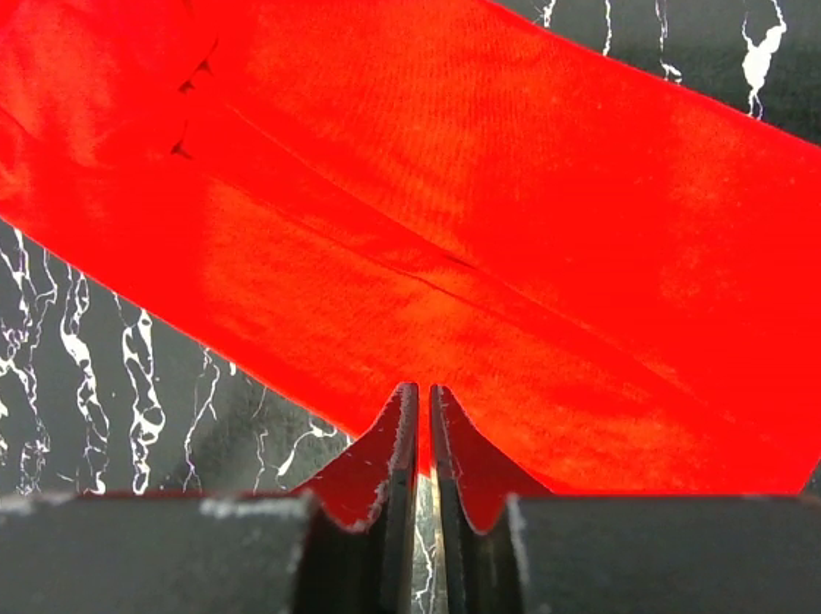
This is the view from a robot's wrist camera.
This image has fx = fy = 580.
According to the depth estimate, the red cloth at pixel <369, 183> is 309 mm from the camera.
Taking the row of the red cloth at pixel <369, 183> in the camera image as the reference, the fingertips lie below it.
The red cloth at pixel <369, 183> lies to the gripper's left.
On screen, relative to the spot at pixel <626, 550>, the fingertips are higher.
